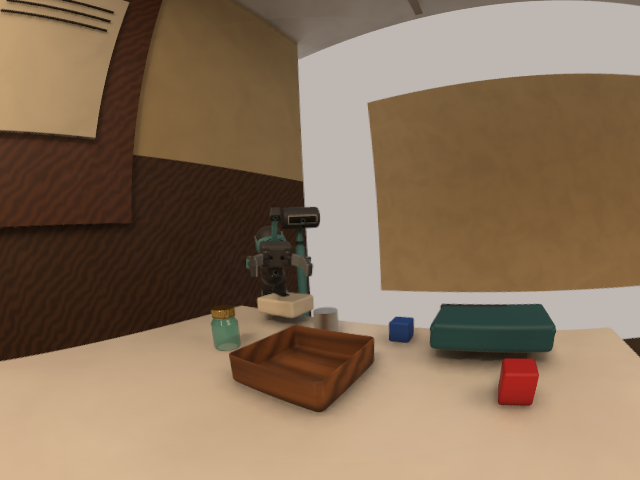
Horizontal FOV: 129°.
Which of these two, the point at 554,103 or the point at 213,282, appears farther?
the point at 554,103

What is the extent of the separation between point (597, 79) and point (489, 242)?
3273 mm

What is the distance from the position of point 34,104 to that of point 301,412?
168.4cm

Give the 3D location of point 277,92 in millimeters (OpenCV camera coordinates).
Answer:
(-406, -1408, 2440)

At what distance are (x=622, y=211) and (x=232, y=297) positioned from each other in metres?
4.975

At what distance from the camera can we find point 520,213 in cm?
328.2

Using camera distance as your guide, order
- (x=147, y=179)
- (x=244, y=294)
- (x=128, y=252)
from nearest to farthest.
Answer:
(x=128, y=252) → (x=147, y=179) → (x=244, y=294)

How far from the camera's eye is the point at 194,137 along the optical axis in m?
1.710

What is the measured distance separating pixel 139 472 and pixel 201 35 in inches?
97.12

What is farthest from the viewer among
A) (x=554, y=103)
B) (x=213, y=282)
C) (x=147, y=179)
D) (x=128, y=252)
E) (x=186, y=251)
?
(x=554, y=103)

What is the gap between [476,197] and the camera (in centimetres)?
363.1

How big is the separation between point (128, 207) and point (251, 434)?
1.466 m

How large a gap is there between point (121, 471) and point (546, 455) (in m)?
0.436

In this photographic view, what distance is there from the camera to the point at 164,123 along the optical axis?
1.508m

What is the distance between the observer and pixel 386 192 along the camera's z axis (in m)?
4.399

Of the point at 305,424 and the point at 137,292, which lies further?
the point at 137,292

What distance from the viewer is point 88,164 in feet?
3.569

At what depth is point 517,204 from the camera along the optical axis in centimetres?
329.8

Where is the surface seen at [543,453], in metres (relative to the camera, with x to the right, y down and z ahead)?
(0.227, 0.217, 0.164)

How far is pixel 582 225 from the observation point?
9.009 ft

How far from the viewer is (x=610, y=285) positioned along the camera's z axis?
8.132ft

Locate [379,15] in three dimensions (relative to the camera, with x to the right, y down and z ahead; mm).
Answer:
(613, -2312, 2239)

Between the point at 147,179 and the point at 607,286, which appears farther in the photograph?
the point at 607,286
